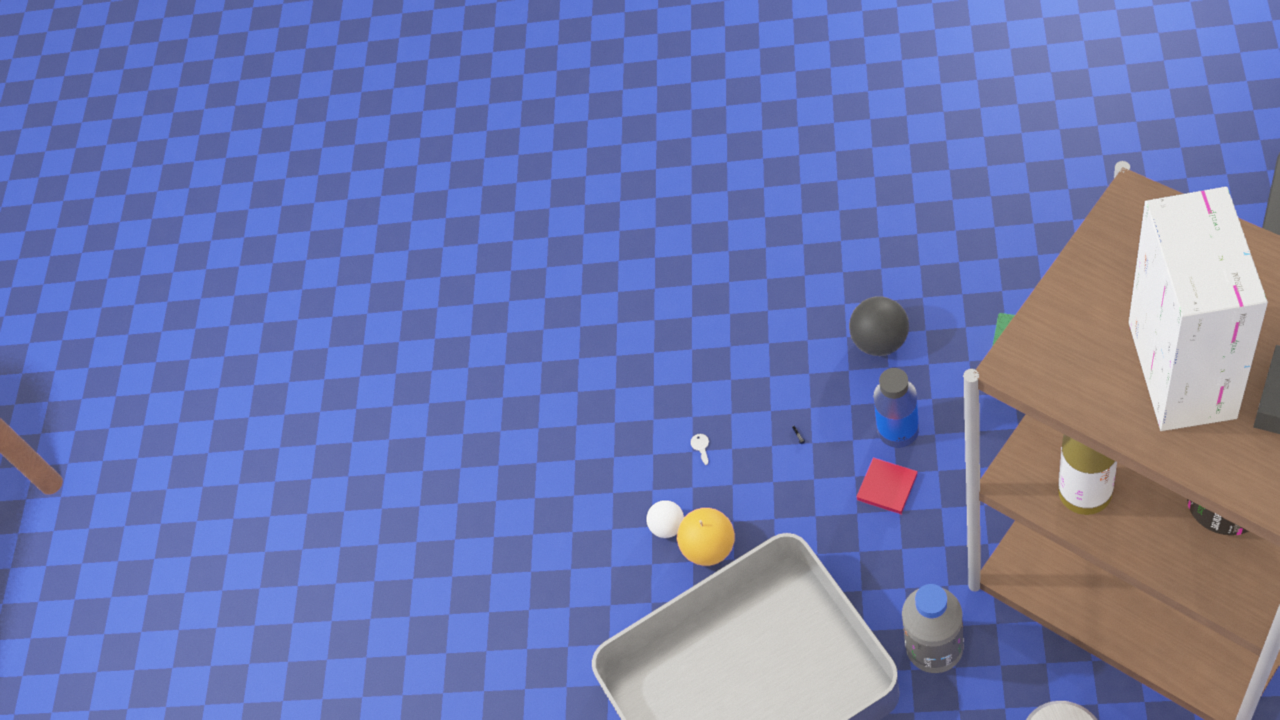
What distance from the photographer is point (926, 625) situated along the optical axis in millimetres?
1601

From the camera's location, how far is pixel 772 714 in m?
1.685

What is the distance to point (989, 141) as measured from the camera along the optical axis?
200.5 cm

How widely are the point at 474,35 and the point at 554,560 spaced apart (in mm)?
792

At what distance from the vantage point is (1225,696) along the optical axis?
1.600 metres

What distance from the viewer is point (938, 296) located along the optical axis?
1.906 metres

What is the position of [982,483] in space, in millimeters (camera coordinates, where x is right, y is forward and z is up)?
(315, 1532, -114)

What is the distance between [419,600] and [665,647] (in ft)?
0.928

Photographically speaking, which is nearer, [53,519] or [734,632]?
[734,632]

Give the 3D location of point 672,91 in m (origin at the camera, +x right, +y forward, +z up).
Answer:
(0.042, 2.133, 0.344)

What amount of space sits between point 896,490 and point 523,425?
0.434 meters

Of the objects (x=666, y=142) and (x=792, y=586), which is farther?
(x=666, y=142)

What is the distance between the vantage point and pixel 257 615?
6.069ft

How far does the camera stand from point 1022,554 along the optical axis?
171.1cm

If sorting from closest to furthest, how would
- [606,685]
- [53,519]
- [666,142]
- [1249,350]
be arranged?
[1249,350] → [606,685] → [53,519] → [666,142]

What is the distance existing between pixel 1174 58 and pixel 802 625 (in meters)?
0.852

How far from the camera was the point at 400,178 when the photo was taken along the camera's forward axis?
213.9 cm
